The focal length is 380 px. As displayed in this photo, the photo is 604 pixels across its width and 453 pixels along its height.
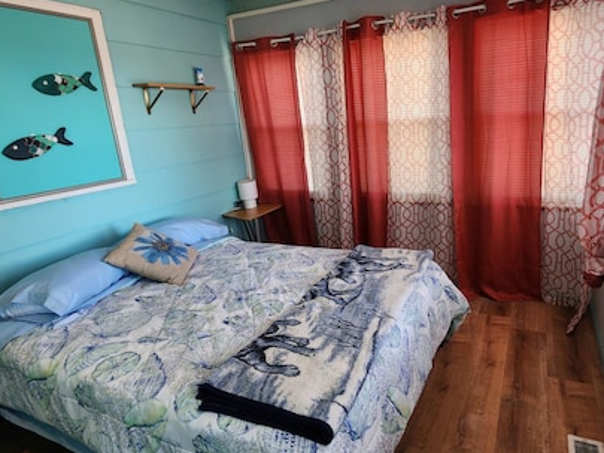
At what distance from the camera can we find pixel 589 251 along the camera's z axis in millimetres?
1798

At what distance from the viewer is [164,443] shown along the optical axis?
138 centimetres

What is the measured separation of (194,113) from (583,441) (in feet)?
10.9

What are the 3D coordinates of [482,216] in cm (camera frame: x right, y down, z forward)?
(139, -8, 272)

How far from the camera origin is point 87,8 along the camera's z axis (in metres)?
2.57

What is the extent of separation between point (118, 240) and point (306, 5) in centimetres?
229

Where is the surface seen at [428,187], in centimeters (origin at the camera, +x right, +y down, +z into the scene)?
(104, -32, 292)

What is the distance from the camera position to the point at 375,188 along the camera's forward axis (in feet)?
10.2

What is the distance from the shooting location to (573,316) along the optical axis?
94.2 inches

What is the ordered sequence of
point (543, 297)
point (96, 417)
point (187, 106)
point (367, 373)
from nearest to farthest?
point (367, 373)
point (96, 417)
point (543, 297)
point (187, 106)

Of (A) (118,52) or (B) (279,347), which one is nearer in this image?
(B) (279,347)

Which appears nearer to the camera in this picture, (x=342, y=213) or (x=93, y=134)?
(x=93, y=134)

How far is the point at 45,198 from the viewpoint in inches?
95.7

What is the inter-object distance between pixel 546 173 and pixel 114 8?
10.4ft

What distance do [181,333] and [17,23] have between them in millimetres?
1938

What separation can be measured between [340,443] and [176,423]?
1.84ft

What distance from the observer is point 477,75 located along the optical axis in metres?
2.45

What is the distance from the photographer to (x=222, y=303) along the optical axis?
2018 mm

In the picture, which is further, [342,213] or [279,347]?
[342,213]

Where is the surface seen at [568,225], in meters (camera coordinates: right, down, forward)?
(1.91, 0.00, 2.44)

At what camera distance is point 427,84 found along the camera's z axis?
2.71 meters

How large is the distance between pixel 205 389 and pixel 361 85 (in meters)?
2.43

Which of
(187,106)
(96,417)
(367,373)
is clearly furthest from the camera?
(187,106)
